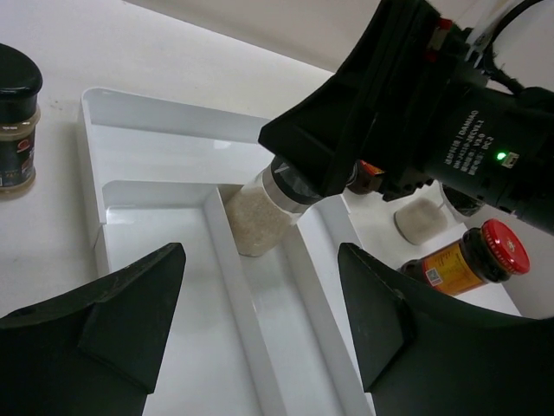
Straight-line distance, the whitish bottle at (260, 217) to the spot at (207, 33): 0.37 m.
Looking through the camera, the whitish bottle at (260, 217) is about 0.29 m away.
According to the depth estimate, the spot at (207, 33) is 0.51 m from the camera.
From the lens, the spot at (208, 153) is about 0.38 m away.
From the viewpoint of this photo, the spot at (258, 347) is 0.27 m away.
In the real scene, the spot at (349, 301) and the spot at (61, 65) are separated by 0.36 m, point to point.
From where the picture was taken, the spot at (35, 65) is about 0.19 m away.
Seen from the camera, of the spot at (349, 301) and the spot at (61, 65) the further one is the spot at (61, 65).
